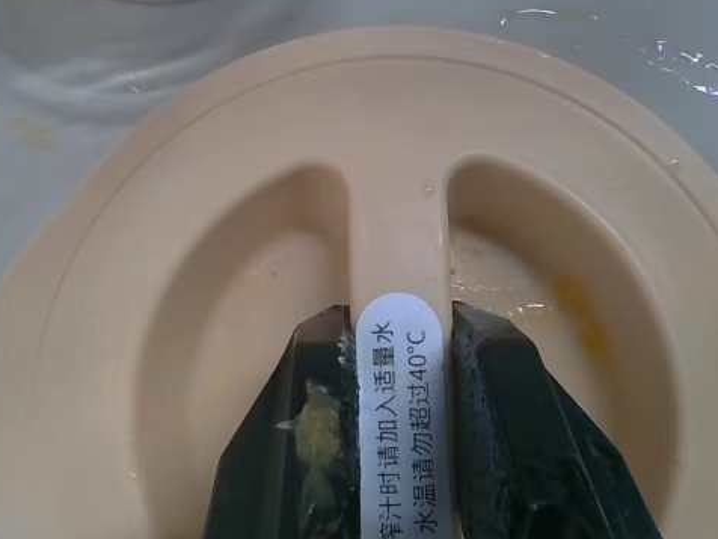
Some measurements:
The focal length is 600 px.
Estimate, in the real 3D scene, the distance from the point at (x=527, y=366) to the point at (x=525, y=195).
[a] 1.0 inches
[b] 1.6 inches
[b]

delta depth the point at (x=589, y=375) vs the point at (x=527, y=366)?
[a] 1.2 inches
[b] 0.3 inches
[c] 0.6 inches
[d] 2.5 inches
[a]

Depth order question: does the point at (x=466, y=426) come after the point at (x=641, y=242) going away from the camera?
[a] No
[b] Yes
[a]

